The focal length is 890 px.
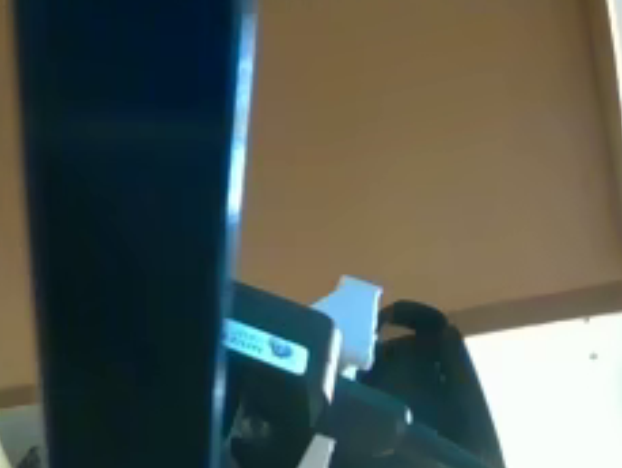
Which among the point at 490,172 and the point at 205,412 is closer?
the point at 205,412

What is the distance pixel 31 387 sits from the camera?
1.110 m

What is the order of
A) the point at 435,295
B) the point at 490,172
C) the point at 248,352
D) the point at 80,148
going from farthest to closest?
1. the point at 435,295
2. the point at 490,172
3. the point at 248,352
4. the point at 80,148

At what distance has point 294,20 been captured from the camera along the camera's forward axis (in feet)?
2.958

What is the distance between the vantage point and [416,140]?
96.5 cm

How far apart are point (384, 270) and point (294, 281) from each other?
102 millimetres

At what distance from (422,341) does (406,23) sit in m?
0.656

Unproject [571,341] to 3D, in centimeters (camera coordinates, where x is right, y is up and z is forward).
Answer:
(81.5, -33.6, 305.6)

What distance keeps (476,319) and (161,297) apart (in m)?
1.028

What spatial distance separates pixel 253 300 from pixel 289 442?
3.5 cm

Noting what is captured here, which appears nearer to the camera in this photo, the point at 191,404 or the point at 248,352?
the point at 191,404

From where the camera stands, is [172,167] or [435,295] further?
[435,295]

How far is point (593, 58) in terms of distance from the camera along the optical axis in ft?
3.093

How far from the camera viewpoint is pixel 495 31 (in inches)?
36.34

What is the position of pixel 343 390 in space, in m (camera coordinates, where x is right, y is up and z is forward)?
(0.006, -0.036, 0.211)

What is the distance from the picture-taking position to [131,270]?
51 mm

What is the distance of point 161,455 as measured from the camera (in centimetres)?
5.8

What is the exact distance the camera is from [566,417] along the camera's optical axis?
3171mm

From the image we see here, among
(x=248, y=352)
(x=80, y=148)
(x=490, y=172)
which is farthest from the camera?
(x=490, y=172)

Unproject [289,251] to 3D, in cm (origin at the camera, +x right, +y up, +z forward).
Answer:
(-2.8, -1.9, 101.1)

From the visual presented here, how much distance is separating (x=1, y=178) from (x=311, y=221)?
14.15 inches

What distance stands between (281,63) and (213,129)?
89.0 cm

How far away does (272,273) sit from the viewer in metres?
1.013
